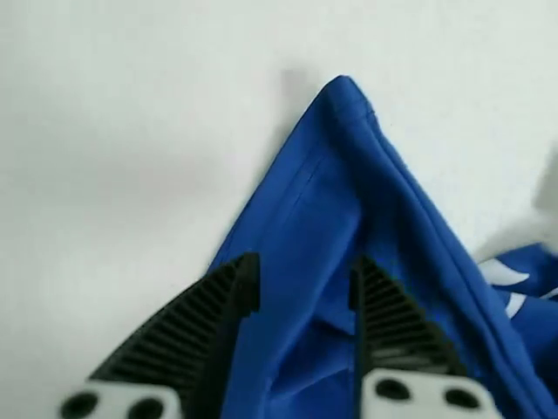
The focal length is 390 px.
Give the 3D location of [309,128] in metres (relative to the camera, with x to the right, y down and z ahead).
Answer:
(0.015, -0.038, 0.186)

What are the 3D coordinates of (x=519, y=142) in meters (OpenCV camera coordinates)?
(0.112, -0.031, 0.185)

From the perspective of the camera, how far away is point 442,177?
0.614 ft

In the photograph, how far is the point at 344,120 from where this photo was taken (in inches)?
7.17

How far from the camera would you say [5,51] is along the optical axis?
18.3cm

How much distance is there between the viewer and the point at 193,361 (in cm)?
8.5

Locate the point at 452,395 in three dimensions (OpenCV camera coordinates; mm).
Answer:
(34, 36, 76)

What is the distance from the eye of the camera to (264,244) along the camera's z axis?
0.633 feet

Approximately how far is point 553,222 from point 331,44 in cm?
13.5

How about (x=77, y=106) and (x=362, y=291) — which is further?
(x=77, y=106)

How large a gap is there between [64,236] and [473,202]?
19.8 cm

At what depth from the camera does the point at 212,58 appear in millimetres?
182

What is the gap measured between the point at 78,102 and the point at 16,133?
3.4 cm

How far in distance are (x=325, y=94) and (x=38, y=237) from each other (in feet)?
0.508

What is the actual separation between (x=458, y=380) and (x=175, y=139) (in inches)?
6.04

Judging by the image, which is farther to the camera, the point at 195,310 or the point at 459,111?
the point at 459,111

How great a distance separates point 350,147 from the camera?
0.606 ft

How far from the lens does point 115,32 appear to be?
0.182 m

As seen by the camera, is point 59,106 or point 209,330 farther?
point 59,106

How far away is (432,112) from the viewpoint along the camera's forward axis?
7.23 inches

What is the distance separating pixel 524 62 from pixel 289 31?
0.108 m
